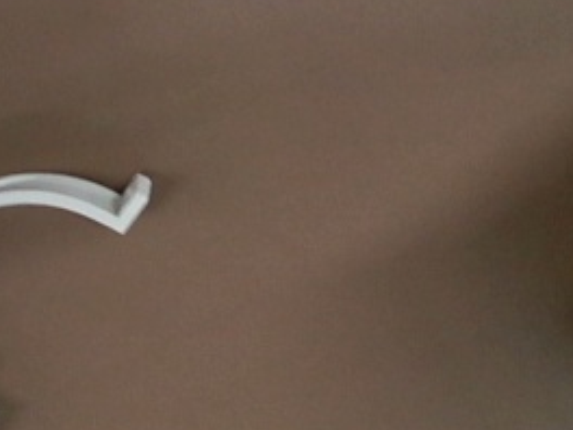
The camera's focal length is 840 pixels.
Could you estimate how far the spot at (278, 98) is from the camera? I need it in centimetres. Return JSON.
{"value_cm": 44.3}
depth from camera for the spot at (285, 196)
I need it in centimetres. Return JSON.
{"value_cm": 46.6}
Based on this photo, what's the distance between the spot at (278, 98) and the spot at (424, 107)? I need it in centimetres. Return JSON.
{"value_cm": 7.8}
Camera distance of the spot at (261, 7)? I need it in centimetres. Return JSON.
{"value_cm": 42.3}
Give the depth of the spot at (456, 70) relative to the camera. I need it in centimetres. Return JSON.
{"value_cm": 45.3}
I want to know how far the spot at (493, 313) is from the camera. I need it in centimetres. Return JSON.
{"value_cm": 51.4}
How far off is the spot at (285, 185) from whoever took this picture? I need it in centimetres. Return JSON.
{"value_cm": 46.3}
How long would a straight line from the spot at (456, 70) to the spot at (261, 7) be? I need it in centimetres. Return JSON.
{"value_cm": 10.9}
